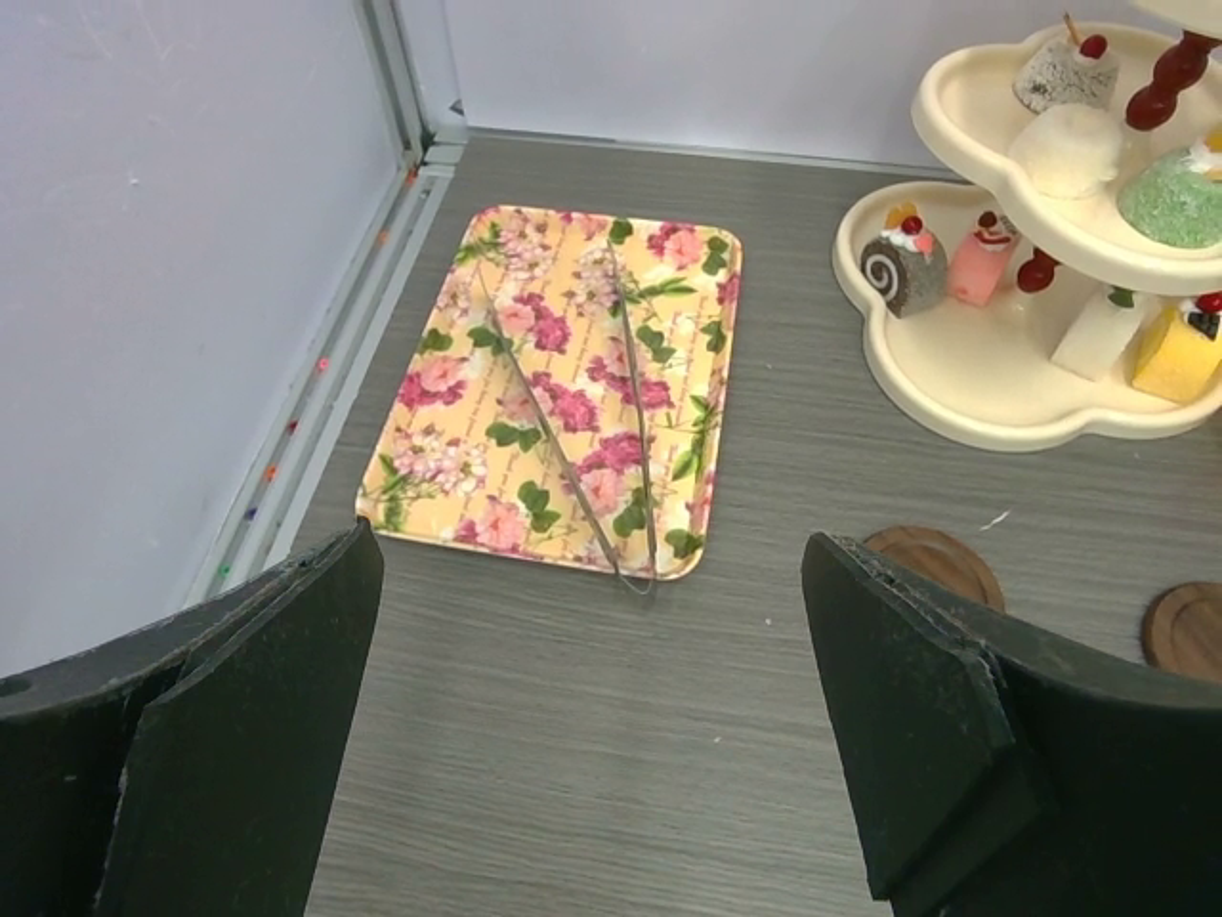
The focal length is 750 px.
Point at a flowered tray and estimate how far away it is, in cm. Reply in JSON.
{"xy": [464, 469], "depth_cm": 47.8}
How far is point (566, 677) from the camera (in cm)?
41.1
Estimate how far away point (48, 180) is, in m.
0.35
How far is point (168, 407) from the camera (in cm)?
44.9
